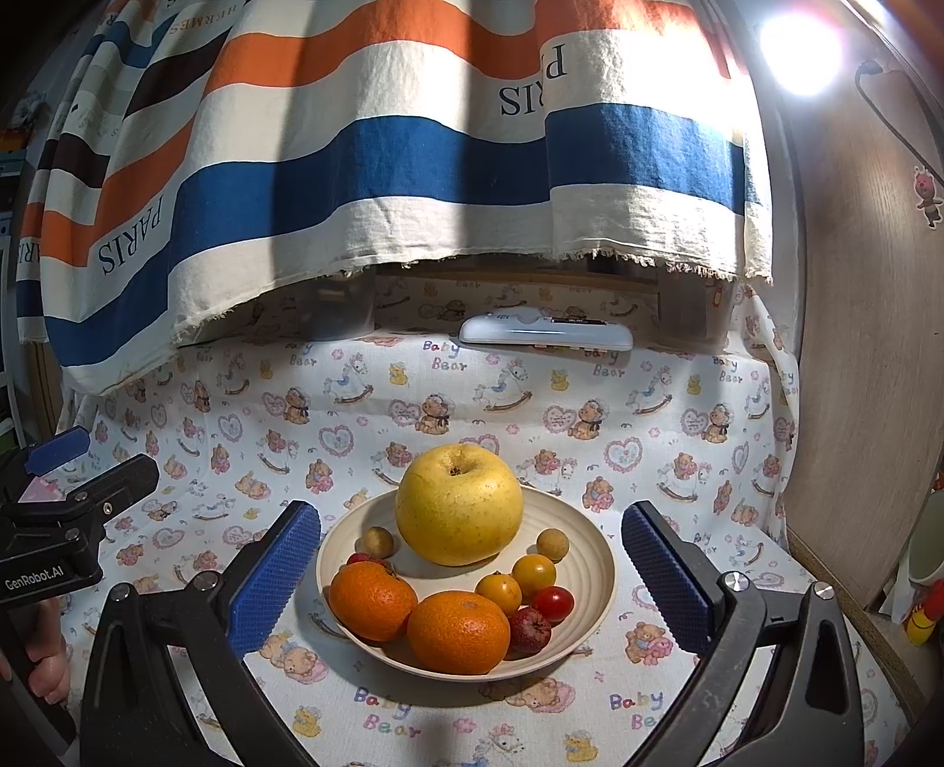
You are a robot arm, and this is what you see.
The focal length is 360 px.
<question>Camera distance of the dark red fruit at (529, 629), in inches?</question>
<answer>about 6.3 in</answer>
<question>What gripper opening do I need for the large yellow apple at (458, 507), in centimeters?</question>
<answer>about 8.4 cm</answer>
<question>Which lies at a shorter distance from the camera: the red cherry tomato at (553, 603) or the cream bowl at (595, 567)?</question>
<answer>the red cherry tomato</answer>
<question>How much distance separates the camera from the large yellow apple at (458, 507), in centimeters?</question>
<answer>about 20.8 cm</answer>
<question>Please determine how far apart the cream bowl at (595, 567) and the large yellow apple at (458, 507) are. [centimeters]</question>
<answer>about 10.6 cm</answer>
